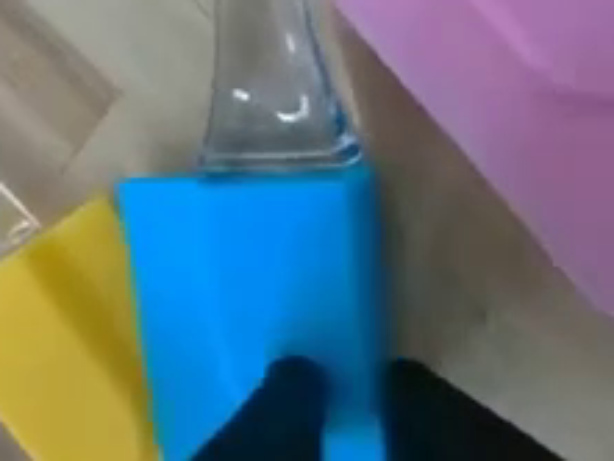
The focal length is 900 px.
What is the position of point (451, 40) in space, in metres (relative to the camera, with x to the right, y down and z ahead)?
(0.013, -0.017, 0.082)

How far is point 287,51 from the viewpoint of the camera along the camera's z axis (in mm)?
90

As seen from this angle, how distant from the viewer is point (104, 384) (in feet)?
0.336

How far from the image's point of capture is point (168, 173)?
9.7cm

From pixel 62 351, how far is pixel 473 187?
0.163 ft

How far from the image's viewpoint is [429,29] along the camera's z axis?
0.083m

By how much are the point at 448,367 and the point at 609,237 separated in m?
0.023

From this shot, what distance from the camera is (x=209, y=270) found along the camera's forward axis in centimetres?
9.2

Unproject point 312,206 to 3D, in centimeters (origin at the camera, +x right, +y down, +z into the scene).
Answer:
(0.0, -0.2, 8.8)

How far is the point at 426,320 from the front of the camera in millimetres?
96

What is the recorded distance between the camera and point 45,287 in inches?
3.96

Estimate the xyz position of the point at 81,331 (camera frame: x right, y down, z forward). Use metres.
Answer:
(-0.026, 0.012, 0.101)

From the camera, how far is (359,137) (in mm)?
91

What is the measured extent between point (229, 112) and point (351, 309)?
0.078 feet

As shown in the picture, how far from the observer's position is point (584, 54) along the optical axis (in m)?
0.079

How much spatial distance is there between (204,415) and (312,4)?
0.045 metres

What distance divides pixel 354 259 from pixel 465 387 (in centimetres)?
2.1
